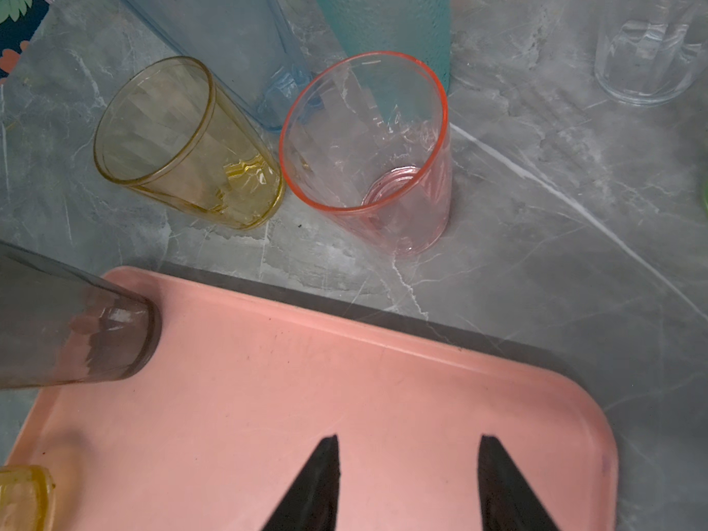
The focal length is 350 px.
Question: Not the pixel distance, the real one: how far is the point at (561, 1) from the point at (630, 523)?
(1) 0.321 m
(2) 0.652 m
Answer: (1)

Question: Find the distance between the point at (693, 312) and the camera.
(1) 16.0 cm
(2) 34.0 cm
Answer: (1)

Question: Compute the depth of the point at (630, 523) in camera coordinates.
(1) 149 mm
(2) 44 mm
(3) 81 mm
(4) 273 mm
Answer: (1)

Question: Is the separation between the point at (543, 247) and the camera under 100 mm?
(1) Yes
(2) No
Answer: (2)

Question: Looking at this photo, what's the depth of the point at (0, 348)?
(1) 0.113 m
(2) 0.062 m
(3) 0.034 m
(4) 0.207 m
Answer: (4)

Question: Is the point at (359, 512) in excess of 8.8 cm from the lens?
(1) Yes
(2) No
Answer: (1)

